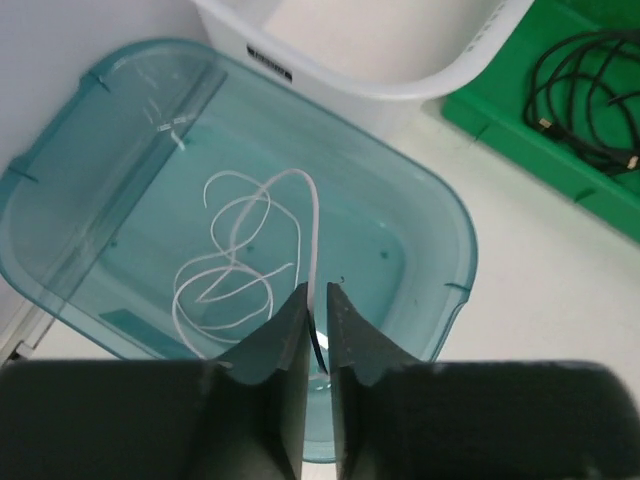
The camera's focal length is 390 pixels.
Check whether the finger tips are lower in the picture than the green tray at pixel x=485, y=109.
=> Yes.
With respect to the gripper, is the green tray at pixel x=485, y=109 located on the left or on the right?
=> From what I can see, right.
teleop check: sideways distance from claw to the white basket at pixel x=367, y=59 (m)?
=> 0.052 m right, approximately.
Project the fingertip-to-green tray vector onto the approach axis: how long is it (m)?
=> 0.262 m along the approach axis.
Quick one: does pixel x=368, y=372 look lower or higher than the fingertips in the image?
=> Pixel x=368, y=372 is lower in the image.
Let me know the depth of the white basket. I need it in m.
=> 0.446 m from the camera.
